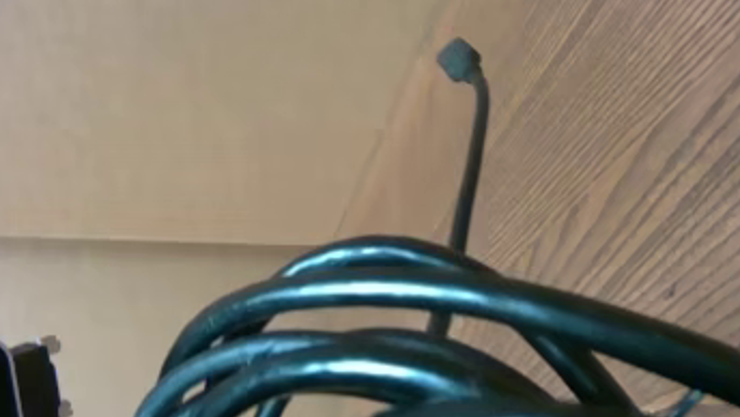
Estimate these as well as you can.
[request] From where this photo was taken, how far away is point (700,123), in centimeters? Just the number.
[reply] 30.8
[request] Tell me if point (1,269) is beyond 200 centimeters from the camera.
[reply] No.
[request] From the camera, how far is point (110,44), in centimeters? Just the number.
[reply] 60.4
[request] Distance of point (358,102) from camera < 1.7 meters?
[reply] Yes.
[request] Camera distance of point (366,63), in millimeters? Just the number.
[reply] 659
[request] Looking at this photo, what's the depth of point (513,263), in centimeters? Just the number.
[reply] 47.9
